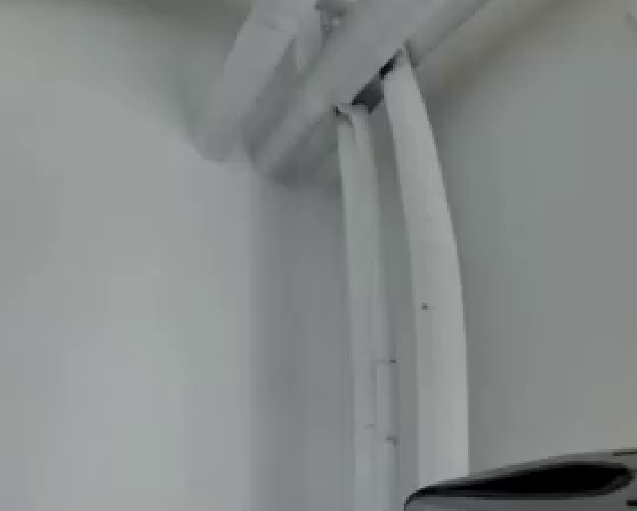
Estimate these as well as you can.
depth to point (186, 452) = 69.2 centimeters
measured depth of point (224, 213) = 109.0 centimeters
point (421, 117) range from camera = 84.0 centimeters
